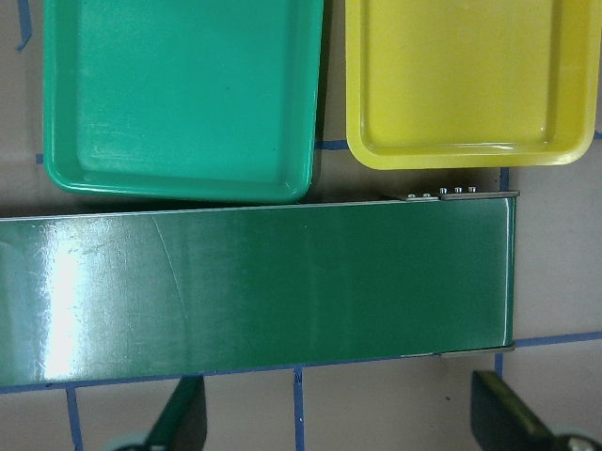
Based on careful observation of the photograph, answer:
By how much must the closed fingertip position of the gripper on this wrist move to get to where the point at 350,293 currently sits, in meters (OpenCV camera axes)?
(0.031, 0.007, 0.251)

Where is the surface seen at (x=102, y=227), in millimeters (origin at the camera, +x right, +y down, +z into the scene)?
(-179, 5, 380)

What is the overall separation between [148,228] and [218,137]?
120 millimetres

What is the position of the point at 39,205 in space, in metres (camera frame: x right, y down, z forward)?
(-0.269, -0.018, 0.437)

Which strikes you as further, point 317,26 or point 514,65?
point 514,65

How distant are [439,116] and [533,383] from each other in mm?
339

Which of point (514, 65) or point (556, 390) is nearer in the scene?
point (514, 65)

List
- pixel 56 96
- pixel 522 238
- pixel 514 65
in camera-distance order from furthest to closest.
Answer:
pixel 522 238 > pixel 514 65 > pixel 56 96

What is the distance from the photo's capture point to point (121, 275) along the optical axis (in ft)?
1.272

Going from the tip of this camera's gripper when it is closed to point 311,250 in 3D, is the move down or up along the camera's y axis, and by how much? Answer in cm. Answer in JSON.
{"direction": "up", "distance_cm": 3.4}

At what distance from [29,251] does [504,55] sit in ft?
1.640

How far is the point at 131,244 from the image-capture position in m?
0.385

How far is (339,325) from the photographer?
41.3cm

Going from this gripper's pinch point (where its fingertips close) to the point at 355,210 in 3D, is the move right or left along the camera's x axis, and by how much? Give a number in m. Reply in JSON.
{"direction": "right", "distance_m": 0.034}

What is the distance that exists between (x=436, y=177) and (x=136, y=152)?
1.035 feet

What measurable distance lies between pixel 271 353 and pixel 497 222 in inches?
9.79

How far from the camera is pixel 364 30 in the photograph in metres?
0.440

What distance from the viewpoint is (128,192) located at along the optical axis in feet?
1.373

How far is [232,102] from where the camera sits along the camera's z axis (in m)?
0.439

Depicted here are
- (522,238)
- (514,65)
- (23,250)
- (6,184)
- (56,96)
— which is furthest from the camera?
(522,238)

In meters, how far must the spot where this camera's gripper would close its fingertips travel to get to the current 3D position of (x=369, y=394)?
0.372

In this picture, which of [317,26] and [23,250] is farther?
[317,26]

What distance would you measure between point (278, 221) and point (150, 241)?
0.376 ft

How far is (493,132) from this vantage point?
470 millimetres

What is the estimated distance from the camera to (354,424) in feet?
1.650

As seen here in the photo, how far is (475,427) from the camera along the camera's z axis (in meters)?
0.143

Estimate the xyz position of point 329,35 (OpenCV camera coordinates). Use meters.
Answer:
(0.023, -0.190, 0.441)
